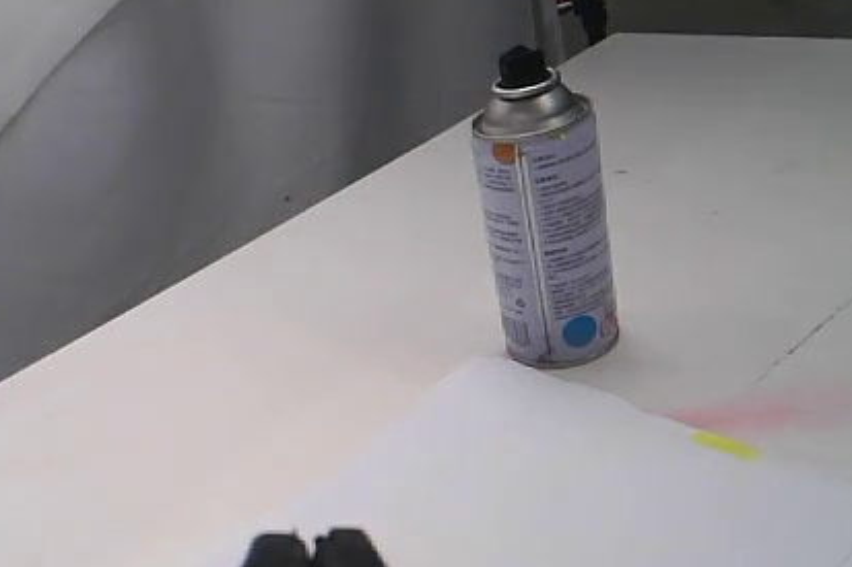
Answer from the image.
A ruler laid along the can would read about 16.4 centimetres.
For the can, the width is 5.8 centimetres.
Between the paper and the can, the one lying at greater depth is the can.
